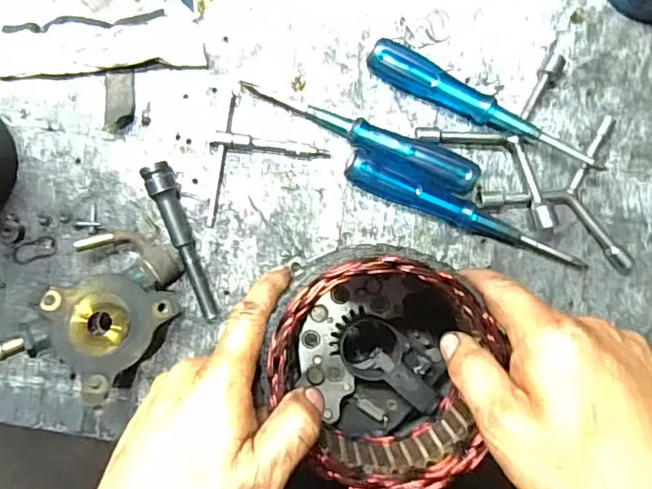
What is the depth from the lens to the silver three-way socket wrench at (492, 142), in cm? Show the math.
Edges: (553, 47), (553, 232)
Real size across the view ≈ 14.7 cm
Apparent size = 232 - 47 = 185 px
Focal length ≈ 530 px
Distance = focal length * real size / apparent size = 530 * 14.7 / 185 = 42.1 cm
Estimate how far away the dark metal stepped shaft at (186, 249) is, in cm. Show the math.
Edges: (154, 164), (207, 322)
Real size across the view ≈ 13.2 cm
Apparent size = sqrt((207 - 154)^2 + (322 - 164)^2) = 167 px
Distance = focal length * real size / apparent size = 530 * 13.2 / 167 = 41.9 cm
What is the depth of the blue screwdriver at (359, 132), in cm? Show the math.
Edges: (244, 82), (475, 190)
Real size across the view ≈ 20.2 cm
Apparent size = sqrt((475 - 244)^2 + (190 - 82)^2) = 255 px
Distance = focal length * real size / apparent size = 530 * 20.2 / 255 = 42.0 cm
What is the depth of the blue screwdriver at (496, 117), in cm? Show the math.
Edges: (370, 53), (600, 167)
Real size across the view ≈ 20.3 cm
Apparent size = sqrt((600 - 370)^2 + (167 - 53)^2) = 257 px
Distance = focal length * real size / apparent size = 530 * 20.3 / 257 = 41.9 cm
